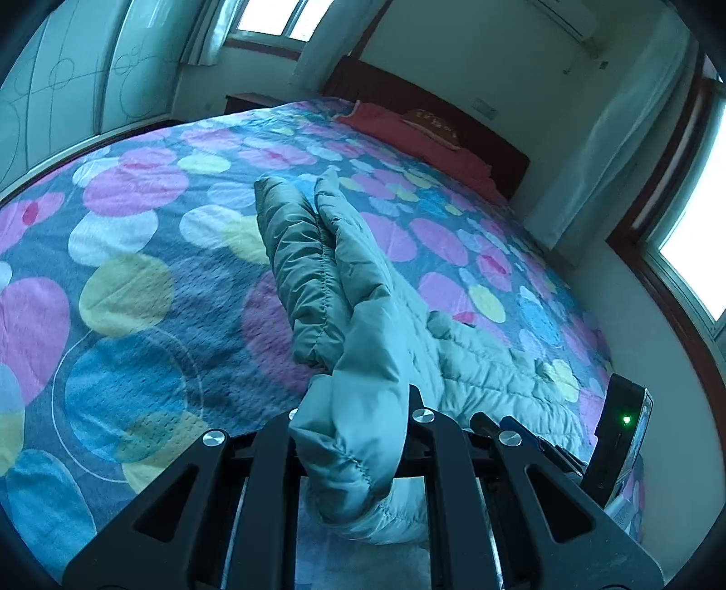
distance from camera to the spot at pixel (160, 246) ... 24.7 centimeters
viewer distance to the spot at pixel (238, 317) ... 24.7 centimeters
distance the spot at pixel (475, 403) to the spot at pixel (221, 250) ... 32.8 centimeters
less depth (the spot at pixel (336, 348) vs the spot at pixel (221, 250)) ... the spot at pixel (336, 348)
